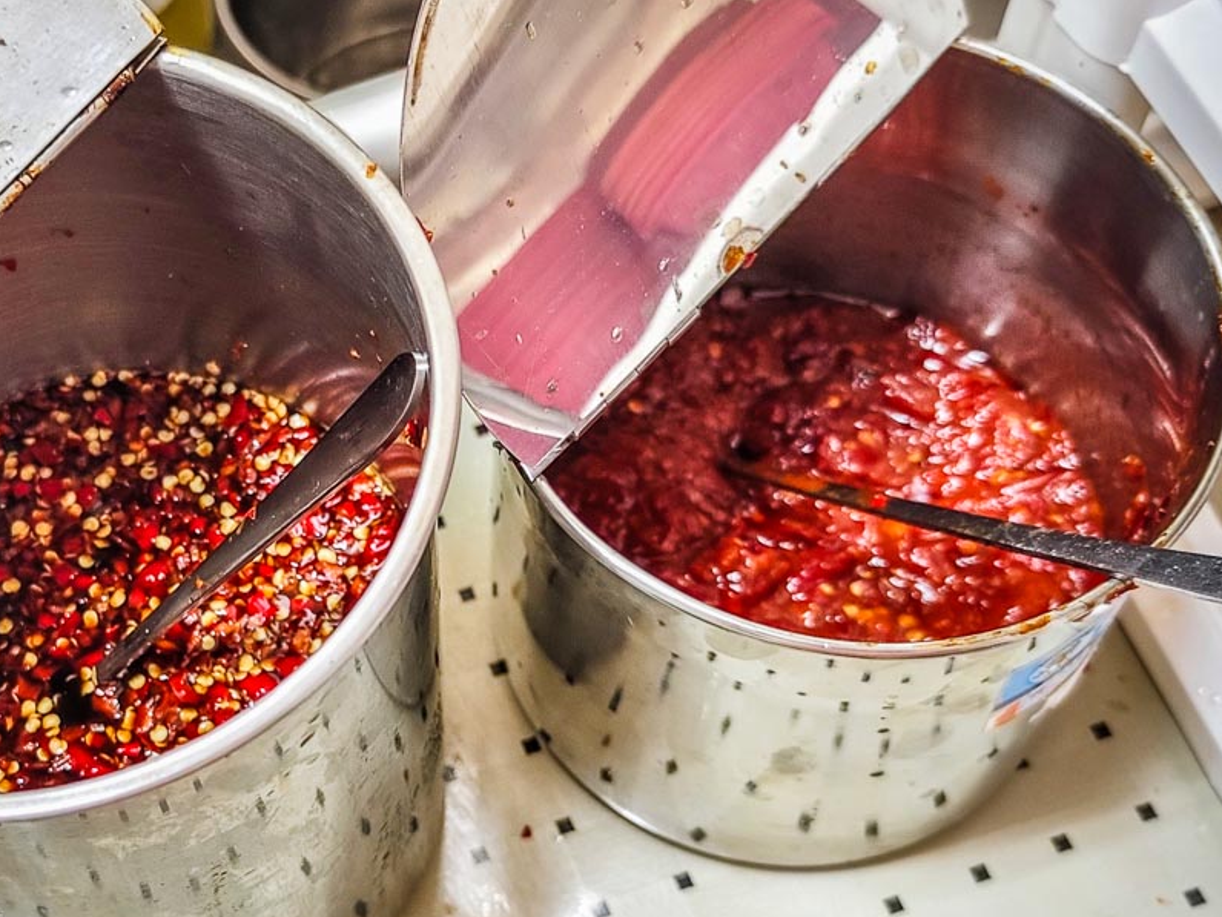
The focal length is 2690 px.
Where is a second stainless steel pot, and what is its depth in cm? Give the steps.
Position in the image: (926, 710)
Edge pixels: (654, 827), (1141, 146)
Apparent span = √((1141 − 654)² + (827 − 146)²) = 837 px
Actual span ≈ 15.5 cm
Distance = focal length × actual span / apparent span = 2690 × 15.5 / 837 = 49.8 cm
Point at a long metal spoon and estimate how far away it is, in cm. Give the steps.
Position in the image: (284, 501)
Edge pixels: (92, 685), (424, 364)
Apparent span = √((424 − 92)² + (685 − 364)²) = 462 px
Actual span ≈ 7.7 cm
Distance = focal length × actual span / apparent span = 2690 × 7.7 / 462 = 44.8 cm
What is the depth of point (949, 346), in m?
0.551
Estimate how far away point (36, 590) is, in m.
0.521
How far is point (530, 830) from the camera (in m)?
0.534
